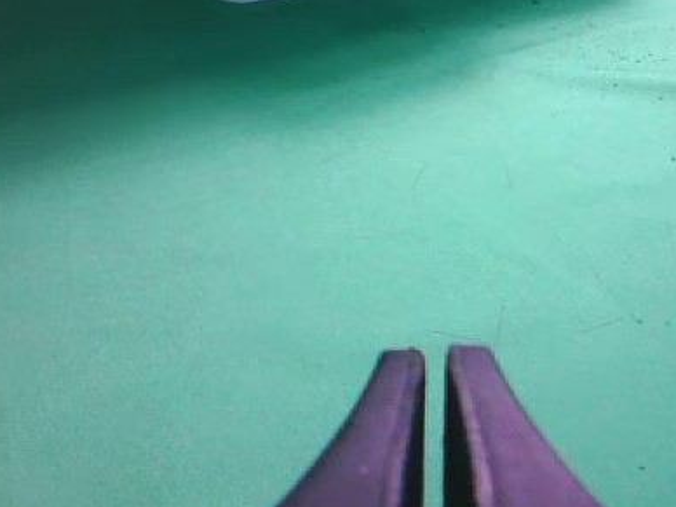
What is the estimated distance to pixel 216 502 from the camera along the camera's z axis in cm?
29.7

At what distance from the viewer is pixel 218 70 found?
513mm

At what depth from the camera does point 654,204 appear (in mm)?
429

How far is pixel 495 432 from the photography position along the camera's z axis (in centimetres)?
9.2

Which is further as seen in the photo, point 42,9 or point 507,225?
point 42,9

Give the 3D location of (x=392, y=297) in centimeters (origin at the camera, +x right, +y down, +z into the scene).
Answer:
(2.4, 1.9, 37.2)

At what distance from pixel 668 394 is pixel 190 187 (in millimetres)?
238

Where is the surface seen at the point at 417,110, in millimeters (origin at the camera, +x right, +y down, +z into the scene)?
(46, -83, 490)

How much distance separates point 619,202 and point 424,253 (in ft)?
0.37

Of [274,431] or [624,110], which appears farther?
[624,110]

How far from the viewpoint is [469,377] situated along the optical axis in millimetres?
106

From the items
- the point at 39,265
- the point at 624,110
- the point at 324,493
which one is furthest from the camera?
the point at 624,110

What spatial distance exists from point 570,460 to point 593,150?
0.21m

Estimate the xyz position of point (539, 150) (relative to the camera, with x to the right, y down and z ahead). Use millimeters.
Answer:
(111, -56, 462)

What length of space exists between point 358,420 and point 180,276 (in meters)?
0.29

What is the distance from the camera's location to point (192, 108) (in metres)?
0.48

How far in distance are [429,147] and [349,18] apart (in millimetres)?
159

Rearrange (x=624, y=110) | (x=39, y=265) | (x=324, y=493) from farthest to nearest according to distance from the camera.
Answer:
(x=624, y=110) > (x=39, y=265) > (x=324, y=493)

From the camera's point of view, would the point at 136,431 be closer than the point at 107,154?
Yes

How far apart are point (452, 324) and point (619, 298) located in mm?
79

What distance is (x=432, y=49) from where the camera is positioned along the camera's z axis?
54.8cm

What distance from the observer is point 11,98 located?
0.47 m

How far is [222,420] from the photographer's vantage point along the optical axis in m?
0.32
